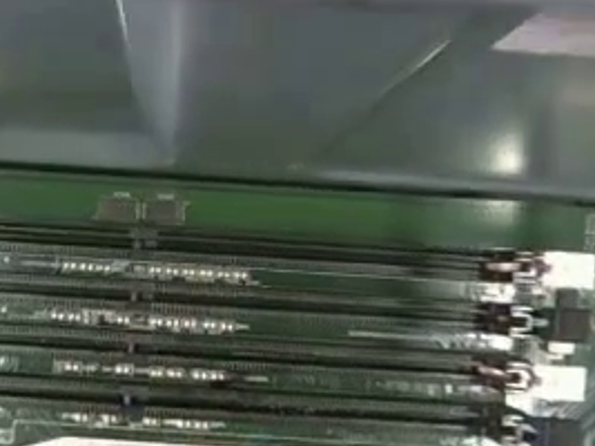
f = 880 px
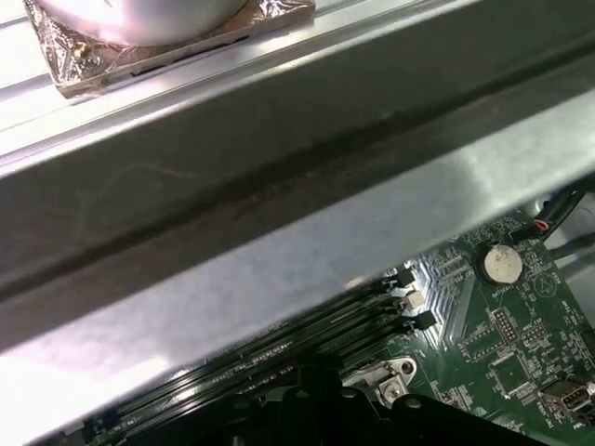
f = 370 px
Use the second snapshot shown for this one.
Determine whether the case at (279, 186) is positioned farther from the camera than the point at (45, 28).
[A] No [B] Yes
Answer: A
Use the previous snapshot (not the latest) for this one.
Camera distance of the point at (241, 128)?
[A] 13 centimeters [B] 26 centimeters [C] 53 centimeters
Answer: A
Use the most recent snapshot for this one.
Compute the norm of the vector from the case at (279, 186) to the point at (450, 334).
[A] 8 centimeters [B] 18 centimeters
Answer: B
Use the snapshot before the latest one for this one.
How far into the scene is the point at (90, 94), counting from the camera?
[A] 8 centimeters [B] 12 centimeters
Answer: B
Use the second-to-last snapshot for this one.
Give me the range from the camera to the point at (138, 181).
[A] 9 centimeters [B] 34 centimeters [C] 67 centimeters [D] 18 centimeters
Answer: D
